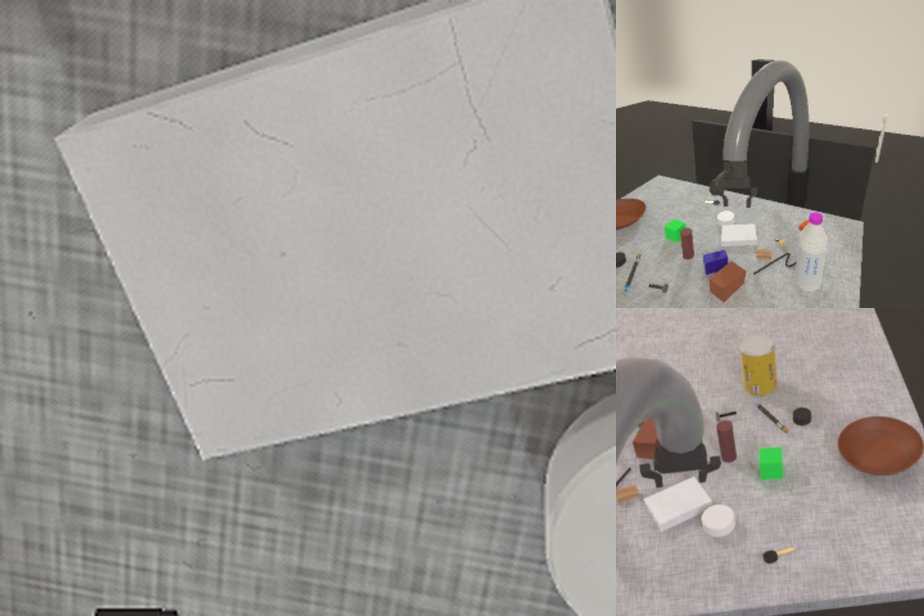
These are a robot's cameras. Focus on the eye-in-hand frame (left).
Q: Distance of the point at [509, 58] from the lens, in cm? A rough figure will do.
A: Maybe 17 cm.
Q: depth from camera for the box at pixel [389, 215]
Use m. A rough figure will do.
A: The depth is 0.19 m.
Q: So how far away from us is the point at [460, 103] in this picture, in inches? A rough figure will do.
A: Estimated at 7 in.
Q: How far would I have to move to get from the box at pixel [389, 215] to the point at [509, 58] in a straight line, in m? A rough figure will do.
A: Somewhere around 0.03 m.
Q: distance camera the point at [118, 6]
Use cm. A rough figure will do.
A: I'd say 21 cm.
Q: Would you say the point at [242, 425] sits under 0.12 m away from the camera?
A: no
